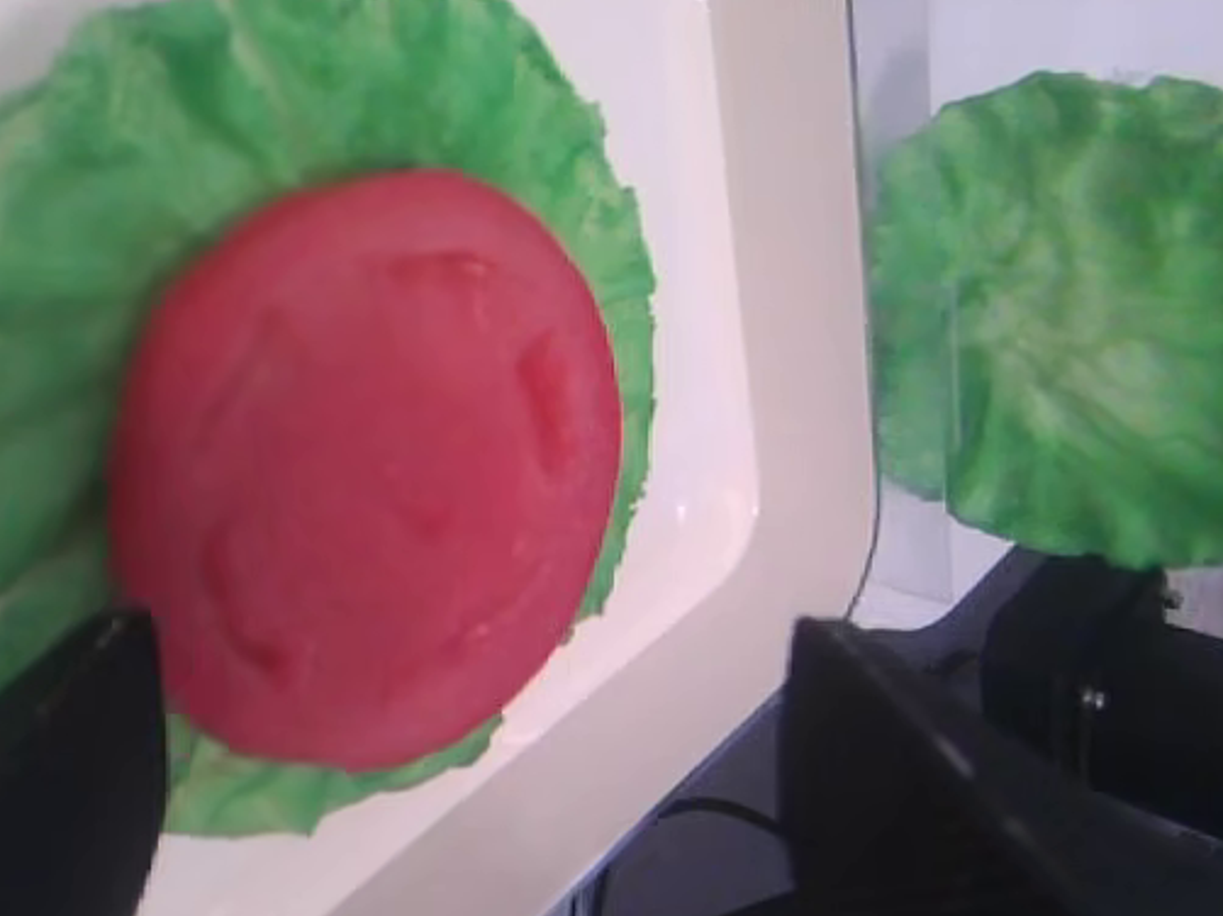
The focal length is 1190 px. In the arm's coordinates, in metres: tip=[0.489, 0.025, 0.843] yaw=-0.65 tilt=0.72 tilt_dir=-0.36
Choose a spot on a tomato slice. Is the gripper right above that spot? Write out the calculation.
Tomato slice: pixel (366, 464)
Going straight down, the gripper lands at: (323, 590)
Error right in the picture ~ 0.006 m
Error up in the picture ~ 0.015 m
Picture right, in the arm's axes = (cos(yaw), sin(yaw)) = (cos(-0.65), sin(-0.65)) = (0.796, -0.605)
Picture up, in the arm's axes = (-sin(yaw), cos(yaw)) = (0.605, 0.796)
Move = error right * picture right + error up * picture up = 0.006 * (0.796, -0.605) + 0.015 * (0.605, 0.796) = (0.014, 0.008) m
Goal = tip + move = (0.489, 0.025) + (0.014, 0.008) = (0.503, 0.033) m
Distance to move = sqrt(0.014**2 + 0.008**2) = 0.016 m
Lined up (within 0.02 m)? 0.016 < 0.02, so yes
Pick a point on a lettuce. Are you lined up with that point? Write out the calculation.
Lettuce: pixel (47, 317)
Going straight down, the gripper lands at: (323, 590)
Error right in the picture ~ -0.025 m
Error up in the picture ~ 0.033 m
Picture right, in the arm's axes = (cos(yaw), sin(yaw)) = (cos(-0.65), sin(-0.65)) = (0.796, -0.605)
Picture up, in the arm's axes = (-sin(yaw), cos(yaw)) = (0.605, 0.796)
Move = error right * picture right + error up * picture up = -0.025 * (0.796, -0.605) + 0.033 * (0.605, 0.796) = (0.000, 0.041) m
Goal = tip + move = (0.489, 0.025) + (0.000, 0.041) = (0.489, 0.066) m
Distance to move = sqrt(0.000**2 + 0.041**2) = 0.041 m
Lined up (within 0.02 m)? 0.041 >= 0.02, so no
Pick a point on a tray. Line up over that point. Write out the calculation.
Tray: pixel (768, 344)
Going straight down, the gripper lands at: (323, 590)
Error right in the picture ~ 0.147 m
Error up in the picture ~ 0.010 m
Picture right, in the arm's axes = (cos(yaw), sin(yaw)) = (cos(-0.65), sin(-0.65)) = (0.796, -0.605)
Picture up, in the arm's axes = (-sin(yaw), cos(yaw)) = (0.605, 0.796)
Move = error right * picture right + error up * picture up = 0.147 * (0.796, -0.605) + 0.010 * (0.605, 0.796) = (0.123, -0.081) m
Goal = tip + move = (0.489, 0.025) + (0.123, -0.081) = (0.612, -0.056) m
Distance to move = sqrt(0.123**2 + (-0.081)**2) = 0.147 m
Lined up before the move (within 0.02 m)? 0.147 >= 0.02, so no
